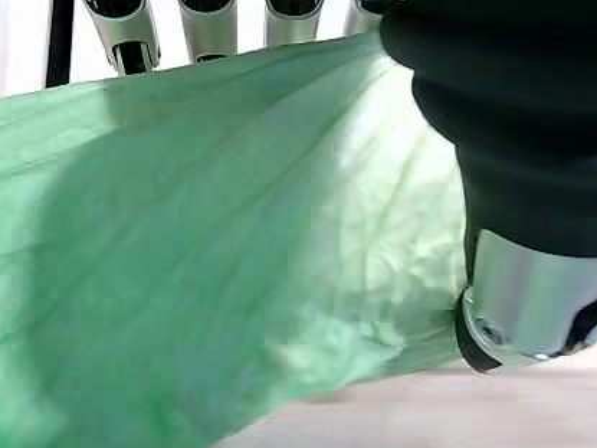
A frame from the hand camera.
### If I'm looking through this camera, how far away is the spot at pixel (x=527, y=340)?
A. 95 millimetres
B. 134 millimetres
A

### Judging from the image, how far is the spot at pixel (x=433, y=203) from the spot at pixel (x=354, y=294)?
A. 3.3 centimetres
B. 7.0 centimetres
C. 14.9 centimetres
A

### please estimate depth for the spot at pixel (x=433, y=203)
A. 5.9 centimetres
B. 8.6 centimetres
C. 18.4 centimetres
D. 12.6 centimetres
D

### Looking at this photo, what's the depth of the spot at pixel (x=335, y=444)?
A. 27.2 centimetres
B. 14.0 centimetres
B

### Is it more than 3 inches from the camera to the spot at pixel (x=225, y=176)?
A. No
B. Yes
B

